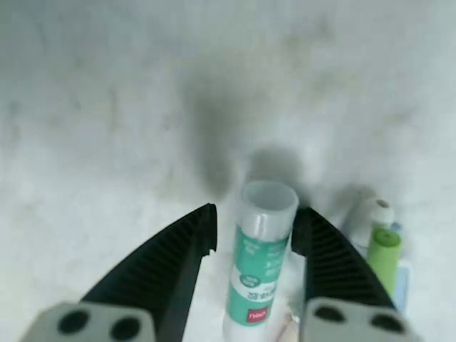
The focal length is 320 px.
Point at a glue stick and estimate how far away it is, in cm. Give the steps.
Location: (249, 315)
Endpoints: (233, 258), (280, 266)
Apparent size = √((280 − 233)² + (266 − 258)²) = 48 px
True size ≈ 1.7 cm
Depth = focal length × true size ÷ apparent size = 320 × 1.7 ÷ 48 = 11.3 cm
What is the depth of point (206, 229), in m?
0.118
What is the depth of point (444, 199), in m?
0.109
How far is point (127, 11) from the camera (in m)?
0.097
